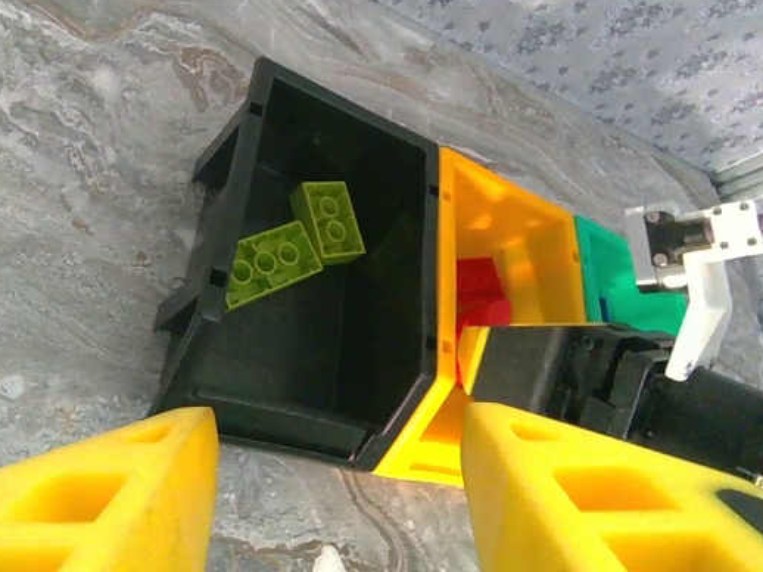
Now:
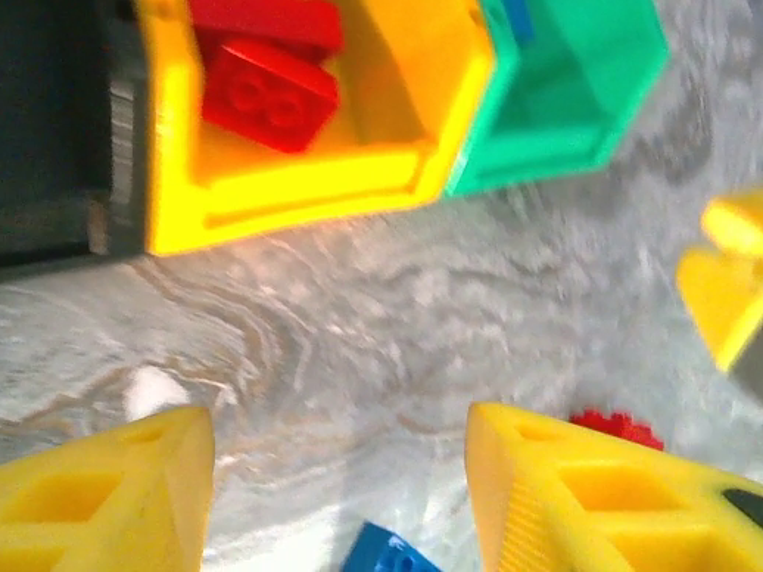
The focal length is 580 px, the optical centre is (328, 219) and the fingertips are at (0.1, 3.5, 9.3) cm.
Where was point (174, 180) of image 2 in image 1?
[412, 435]
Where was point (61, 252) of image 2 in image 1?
[334, 452]
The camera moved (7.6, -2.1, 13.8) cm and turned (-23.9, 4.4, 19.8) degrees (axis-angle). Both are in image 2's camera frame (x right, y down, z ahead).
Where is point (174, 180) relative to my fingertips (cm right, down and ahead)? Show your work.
Match in image 1: (412, 435)
Lens distortion: small
Without the rotation = (412, 435) rotated by (23.9, -4.4, -19.8) degrees = (387, 157)
Shift in x = 387 - 174 = 213 px
Pixels from centre = 387 - 328 = 59 px
Depth = (focal length * move right - pixels from centre * move ahead) / shift = (580 * 7.6 - 59 * 13.8) / 213 = (4408 - 814.2) / 213 = 3593.8 / 213 = 16.9 cm
Right of the camera = (x - centre x) * depth / focal length = (174 - 328) * 16.9 / 580 = -4.5 cm
Down from the camera = (y - centre y) * depth / focal length = (180 - 219) * 16.9 / 580 = -1.1 cm
From the fingertips = (right, down, depth) - fingertips = (-4.5, -1.1, 16.9) - (0.1, 3.5, 9.3) = (-4.6, -4.6, 7.6) cm
Would the fingertips close on that exact spot? no
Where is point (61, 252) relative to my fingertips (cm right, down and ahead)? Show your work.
Match in image 1: (334, 452)
Lens distortion: small
Without the rotation = (334, 452) rotated by (23.9, -4.4, -19.8) degrees = (324, 196)
Shift in x = 324 - 61 = 263 px
Pixels from centre = 324 - 328 = -4 px
Depth = (focal length * move right - pixels from centre * move ahead) / shift = (580 * 7.6 - (-4) * 13.8) / 263 = (4408 - (-55.2)) / 263 = 4463.2 / 263 = 17.0 cm
Right of the camera = (x - centre x) * depth / focal length = (61 - 328) * 17.0 / 580 = -7.8 cm
Down from the camera = (y - centre y) * depth / focal length = (252 - 219) * 17.0 / 580 = 1.0 cm
From the fingertips = (right, down, depth) - fingertips = (-7.8, 1.0, 17.0) - (0.1, 3.5, 9.3) = (-7.9, -2.5, 7.7) cm
Would the fingertips close on that exact spot? no
